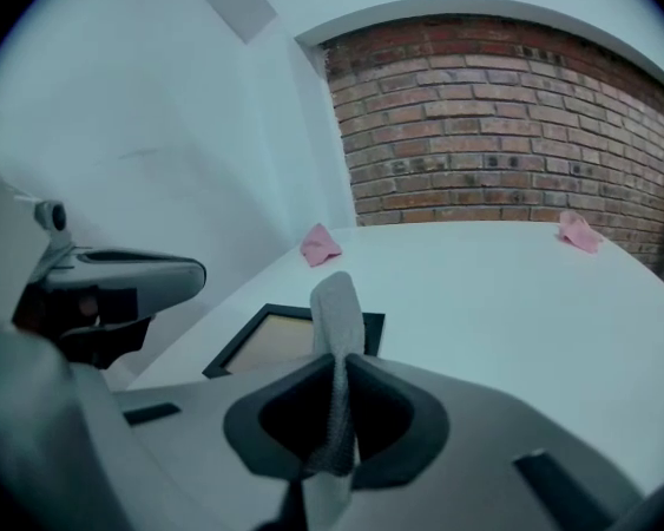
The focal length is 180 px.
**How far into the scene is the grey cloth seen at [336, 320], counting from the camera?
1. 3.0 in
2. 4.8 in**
2

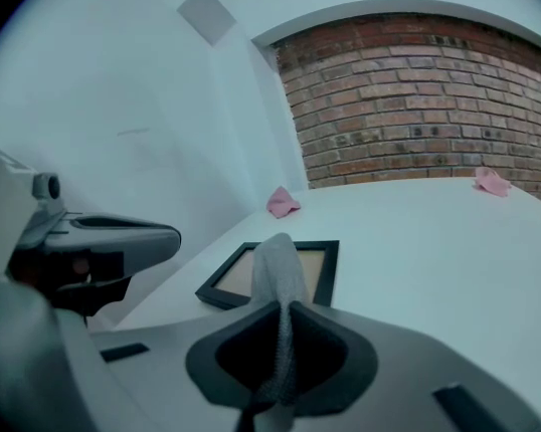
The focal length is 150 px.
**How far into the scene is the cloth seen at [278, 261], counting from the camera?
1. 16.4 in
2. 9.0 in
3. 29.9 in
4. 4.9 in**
4

